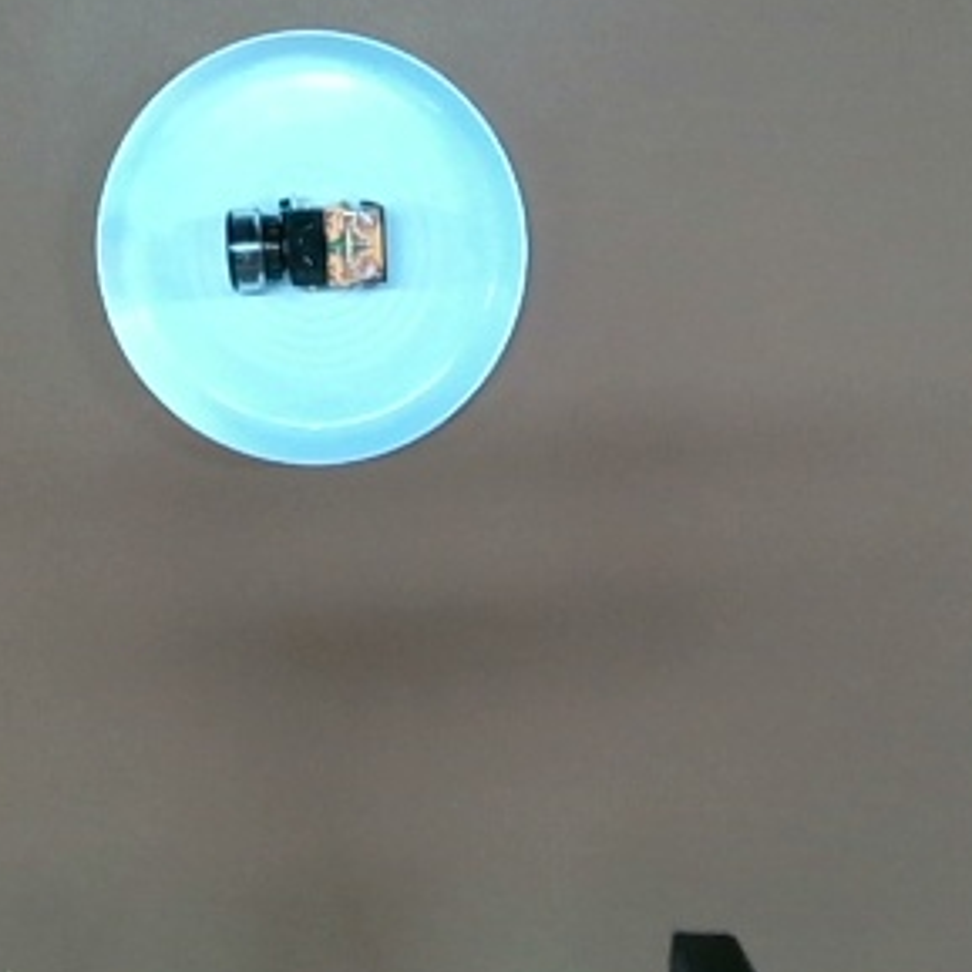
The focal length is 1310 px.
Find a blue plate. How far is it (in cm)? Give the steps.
Position in the image: (290, 375)
Opposite edges: (312, 31), (312, 462)
Size in the image = 462 - 31 = 431 px
Physical size ≈ 18.4 cm
Distance from the camera = focal length · physical size / size in the image = 1310 · 18.4 / 431 = 55.9 cm
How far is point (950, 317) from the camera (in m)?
0.585
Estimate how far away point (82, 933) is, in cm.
65.9
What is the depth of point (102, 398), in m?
0.590
